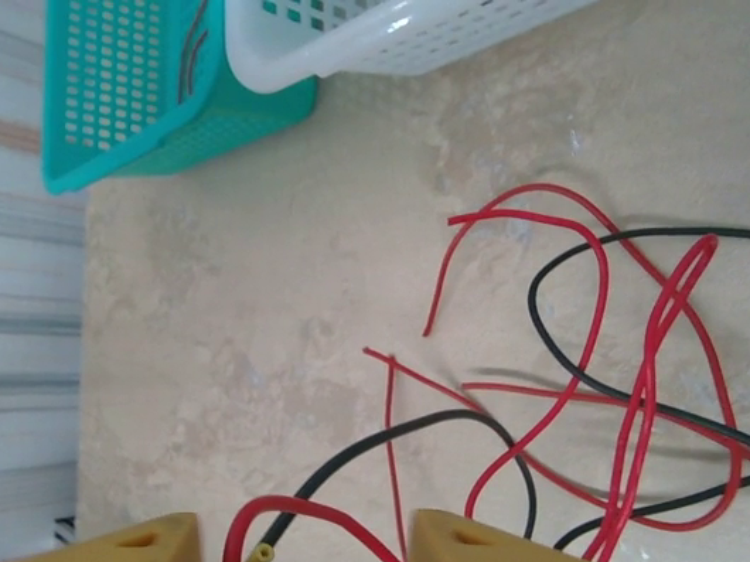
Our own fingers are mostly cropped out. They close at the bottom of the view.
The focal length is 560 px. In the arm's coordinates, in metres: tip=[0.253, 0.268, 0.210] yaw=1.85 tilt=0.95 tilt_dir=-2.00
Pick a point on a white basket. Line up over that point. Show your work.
White basket: pixel (385, 31)
Where the gripper would land: (658, 449)
Offset right in the picture ≈ -0.050 m
Offset up in the picture ≈ 0.155 m
Picture right, in the arm's axes = (cos(yaw), sin(yaw)) = (cos(1.85), sin(1.85)) = (-0.276, 0.961)
Picture up, in the arm's axes = (-sin(yaw), cos(yaw)) = (-0.961, -0.276)
Move = offset right × picture right + offset up × picture up = -0.050 × (-0.276, 0.961) + 0.155 × (-0.961, -0.276) = (-0.135, -0.091) m
Goal = tip + move = (0.253, 0.268) + (-0.135, -0.091) = (0.118, 0.177) m
Distance to move = √((-0.135)² + (-0.091)²) = 0.163 m
Lined up to begin with (within 0.02 m)? 0.163 ≥ 0.02, so no
